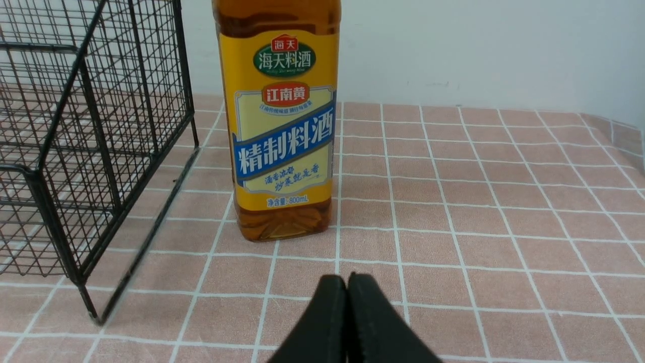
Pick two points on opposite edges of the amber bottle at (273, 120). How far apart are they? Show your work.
Physical size ≈ 8.5 cm
Edges: (227, 120), (335, 120)
Size in pixels = 335 - 227 = 108 px
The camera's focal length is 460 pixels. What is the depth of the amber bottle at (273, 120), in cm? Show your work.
Distance = focal length × physical size / size in pixels = 460 × 8.5 / 108 = 36.2 cm
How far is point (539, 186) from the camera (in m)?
0.537
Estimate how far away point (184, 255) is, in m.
0.418
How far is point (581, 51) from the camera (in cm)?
64.5
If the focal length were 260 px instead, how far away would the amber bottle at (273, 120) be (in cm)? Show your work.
Distance = focal length × physical size / size in pixels = 260 × 8.5 / 108 = 20.5 cm
